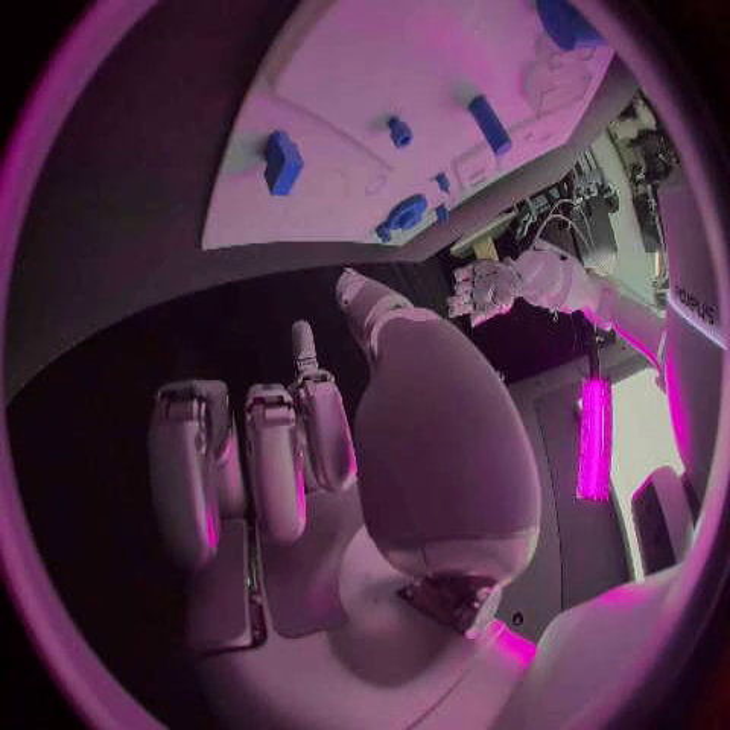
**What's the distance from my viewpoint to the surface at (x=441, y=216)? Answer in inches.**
Around 11.7 in.

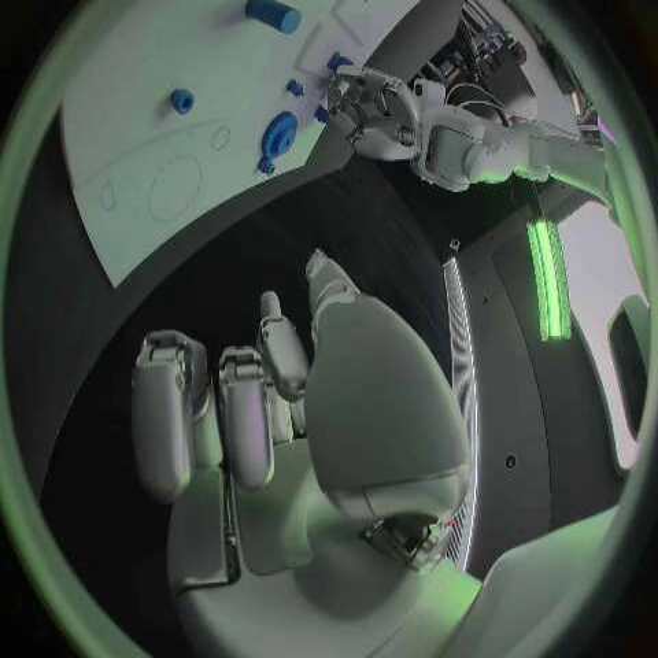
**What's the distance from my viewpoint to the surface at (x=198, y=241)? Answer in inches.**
Around 9.4 in.

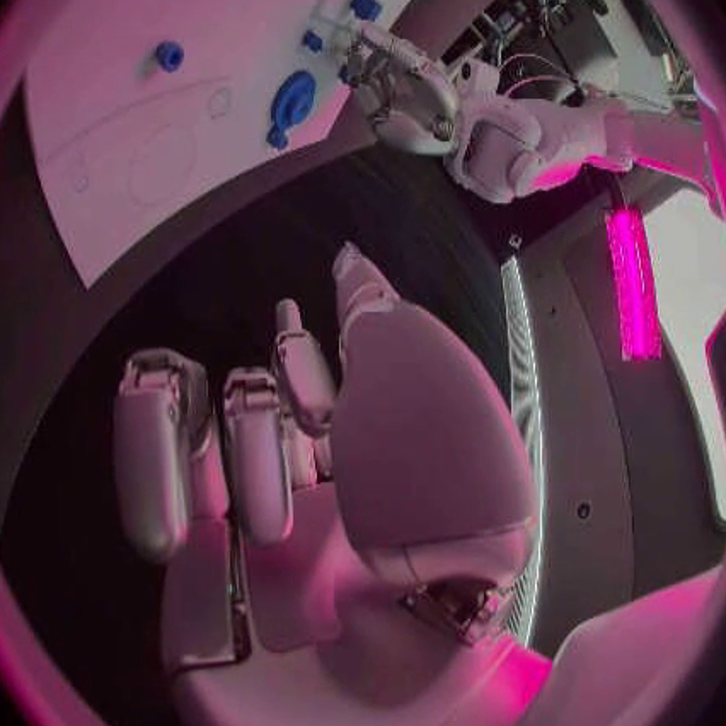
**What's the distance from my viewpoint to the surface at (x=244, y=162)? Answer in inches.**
Around 8.1 in.

